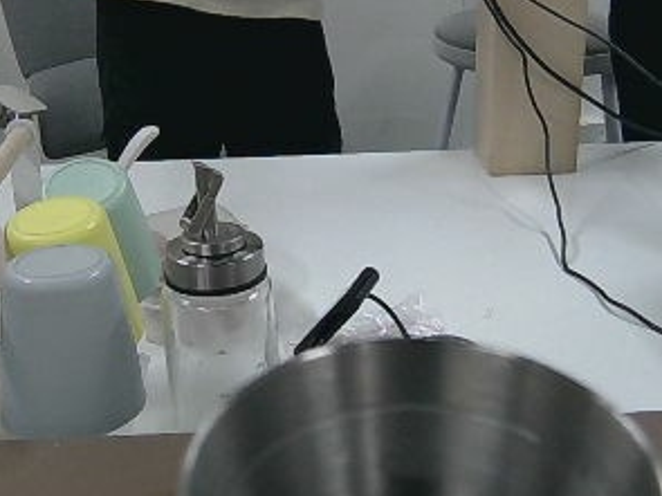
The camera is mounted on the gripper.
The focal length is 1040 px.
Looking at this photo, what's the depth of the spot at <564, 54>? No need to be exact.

About 1.04 m

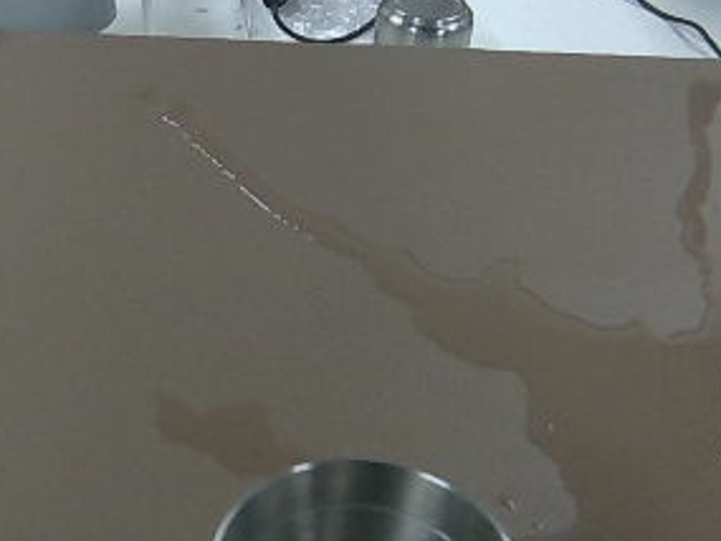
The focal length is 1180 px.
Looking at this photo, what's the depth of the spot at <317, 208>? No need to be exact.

About 0.44 m

